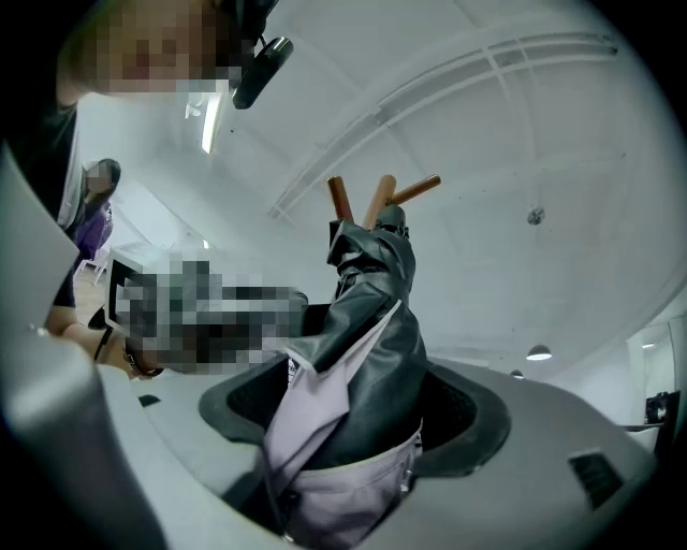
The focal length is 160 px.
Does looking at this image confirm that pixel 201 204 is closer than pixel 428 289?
Yes

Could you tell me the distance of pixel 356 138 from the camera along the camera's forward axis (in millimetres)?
1541

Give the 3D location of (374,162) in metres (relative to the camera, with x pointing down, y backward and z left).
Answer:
(-1.448, -1.839, -0.386)

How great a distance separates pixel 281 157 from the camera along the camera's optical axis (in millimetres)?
2049

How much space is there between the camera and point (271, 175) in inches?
94.92

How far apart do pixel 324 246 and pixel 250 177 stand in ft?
7.34

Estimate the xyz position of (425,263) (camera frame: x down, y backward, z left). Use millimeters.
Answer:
(-219, -3040, -1626)

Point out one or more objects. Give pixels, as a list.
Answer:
- umbrella (370, 344)

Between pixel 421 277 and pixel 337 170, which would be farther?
pixel 421 277

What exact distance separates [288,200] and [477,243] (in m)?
3.35

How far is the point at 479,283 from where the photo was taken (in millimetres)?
2759

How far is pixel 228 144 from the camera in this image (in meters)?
1.94

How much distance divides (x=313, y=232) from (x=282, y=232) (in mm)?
721

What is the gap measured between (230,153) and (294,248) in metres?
2.35

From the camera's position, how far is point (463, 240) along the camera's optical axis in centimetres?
223.1

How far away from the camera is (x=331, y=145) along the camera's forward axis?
1637 mm

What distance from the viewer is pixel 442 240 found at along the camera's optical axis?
7.938 ft
